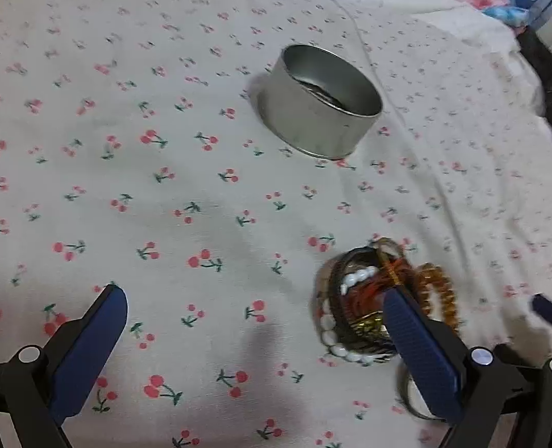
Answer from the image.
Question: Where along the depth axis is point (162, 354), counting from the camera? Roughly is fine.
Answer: Approx. 14 cm.

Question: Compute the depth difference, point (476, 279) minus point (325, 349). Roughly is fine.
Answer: Approx. 6 cm.

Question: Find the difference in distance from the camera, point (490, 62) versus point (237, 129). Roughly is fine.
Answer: Approx. 35 cm.

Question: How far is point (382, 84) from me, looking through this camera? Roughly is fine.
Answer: Approx. 33 cm.

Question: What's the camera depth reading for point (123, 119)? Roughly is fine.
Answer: Approx. 19 cm.

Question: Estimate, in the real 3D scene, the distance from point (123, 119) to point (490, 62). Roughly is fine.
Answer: Approx. 81 cm.

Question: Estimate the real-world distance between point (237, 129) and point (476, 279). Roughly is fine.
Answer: Approx. 24 cm.

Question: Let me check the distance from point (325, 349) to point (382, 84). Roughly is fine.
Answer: Approx. 30 cm.

